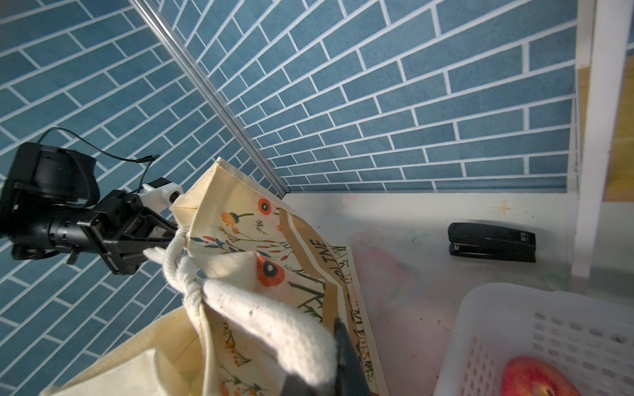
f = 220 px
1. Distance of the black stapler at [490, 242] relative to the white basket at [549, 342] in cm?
As the crow flies, the white basket at [549, 342] to the black stapler at [490, 242] is 13.6 cm.
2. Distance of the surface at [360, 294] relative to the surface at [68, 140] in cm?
As the crow flies, the surface at [68, 140] to the surface at [360, 294] is 70.9 cm.
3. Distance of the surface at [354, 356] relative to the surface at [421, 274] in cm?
As the crow flies, the surface at [421, 274] to the surface at [354, 356] is 34.2 cm.
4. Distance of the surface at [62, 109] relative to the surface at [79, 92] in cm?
As the crow flies, the surface at [79, 92] to the surface at [62, 109] is 4.9 cm.
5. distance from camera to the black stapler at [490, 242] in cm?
The depth at the black stapler at [490, 242] is 31.5 cm.
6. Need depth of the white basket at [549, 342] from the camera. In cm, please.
From the viewpoint of this photo, the white basket at [549, 342] is 20.2 cm away.
